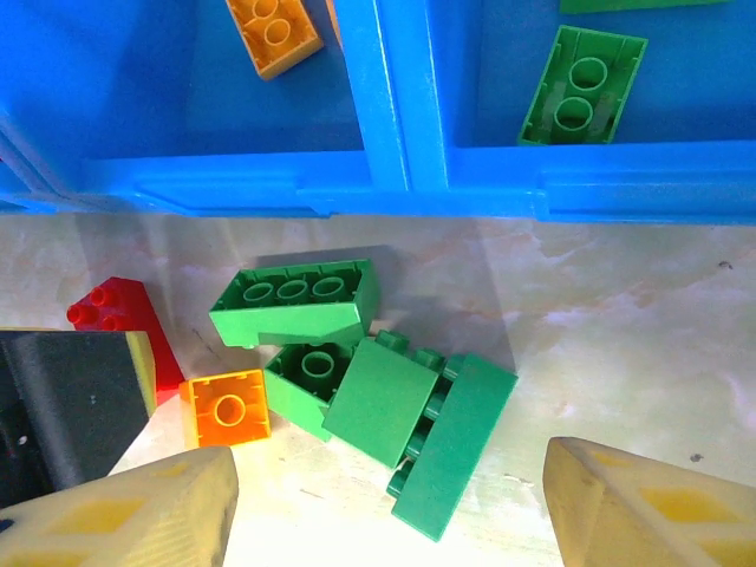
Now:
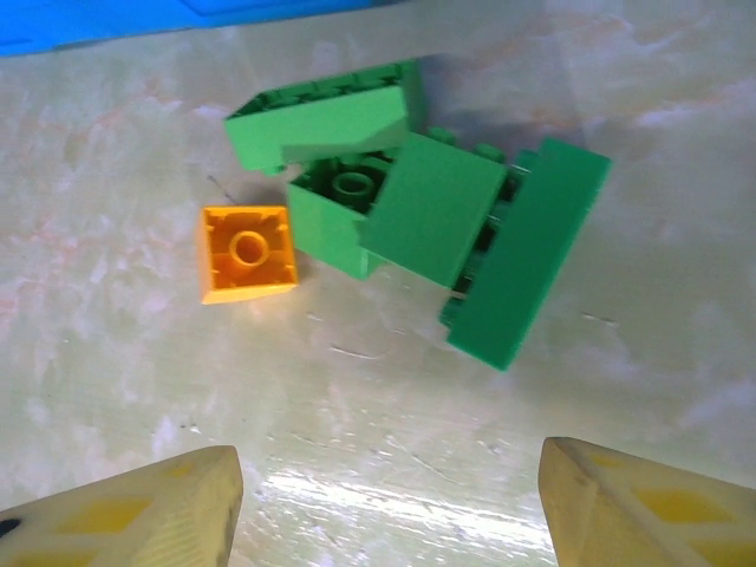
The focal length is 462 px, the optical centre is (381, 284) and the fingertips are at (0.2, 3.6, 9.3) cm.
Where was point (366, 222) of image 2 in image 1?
[328, 409]
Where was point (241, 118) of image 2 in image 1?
[225, 311]
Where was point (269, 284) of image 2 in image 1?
[246, 440]
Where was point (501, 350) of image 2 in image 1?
[435, 525]
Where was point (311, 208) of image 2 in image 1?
[282, 389]
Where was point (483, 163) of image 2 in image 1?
[420, 369]
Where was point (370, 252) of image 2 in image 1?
[331, 433]
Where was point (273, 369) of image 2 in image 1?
[249, 508]
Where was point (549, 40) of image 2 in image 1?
[477, 244]
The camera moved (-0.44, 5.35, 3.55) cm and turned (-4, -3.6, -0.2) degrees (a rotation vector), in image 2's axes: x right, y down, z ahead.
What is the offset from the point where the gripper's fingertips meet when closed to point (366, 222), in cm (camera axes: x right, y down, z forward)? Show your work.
In image 1: (328, 409)
Lens distortion: small
Without the rotation = (328, 409) rotated by (4, 3.6, 0.2) degrees = (357, 374)
Parallax in y = 374 - 222 = 152 px
Pixels from centre = 374 - 284 = 90 px
Depth = (focal length · move down - pixels from centre · move ahead) / parallax = (462 · 5.35 - 90 · 3.55) / 152 = (2471.7 - 319.5) / 152 = 2152.2 / 152 = 14.2 cm
Right of the camera = (x - centre x) · depth / focal length = (366 - 381) · 14.2 / 462 = -0.5 cm
Down from the camera = (y - centre y) · depth / focal length = (222 - 284) · 14.2 / 462 = -1.9 cm
Offset = (right, down, depth) - fingertips = (-0.5, -1.9, 14.2) - (0.2, 3.6, 9.3) = (-0.7, -5.5, 4.9) cm
Would closing now pinch that exact spot? no
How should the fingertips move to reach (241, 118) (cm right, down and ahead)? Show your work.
In image 1: (225, 311)
Lens distortion: small
Without the rotation = (225, 311) rotated by (4, 3.6, 0.2) degrees = (257, 278)
Parallax in y = 278 - 118 = 160 px
Pixels from centre = 278 - 284 = -6 px
Depth = (focal length · move down - pixels from centre · move ahead) / parallax = (462 · 5.35 - (-6) · 3.55) / 160 = (2471.7 - (-21.3)) / 160 = 2493 / 160 = 15.6 cm
Right of the camera = (x - centre x) · depth / focal length = (241 - 381) · 15.6 / 462 = -4.7 cm
Down from the camera = (y - centre y) · depth / focal length = (118 - 284) · 15.6 / 462 = -5.6 cm
Offset = (right, down, depth) - fingertips = (-4.7, -5.6, 15.6) - (0.2, 3.6, 9.3) = (-4.9, -9.2, 6.3) cm
Would closing now pinch that exact spot? no
